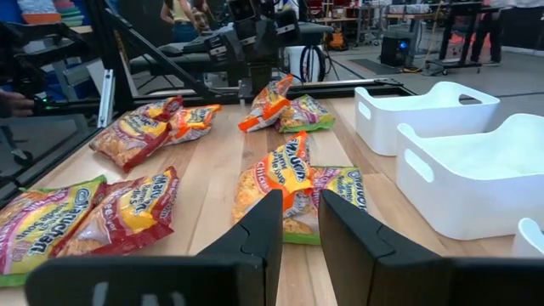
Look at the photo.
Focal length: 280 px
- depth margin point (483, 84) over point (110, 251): 2860 mm
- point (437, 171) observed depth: 275 mm
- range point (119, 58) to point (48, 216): 510 mm
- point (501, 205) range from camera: 262 mm
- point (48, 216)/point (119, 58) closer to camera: Point (48, 216)
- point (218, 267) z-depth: 37 mm
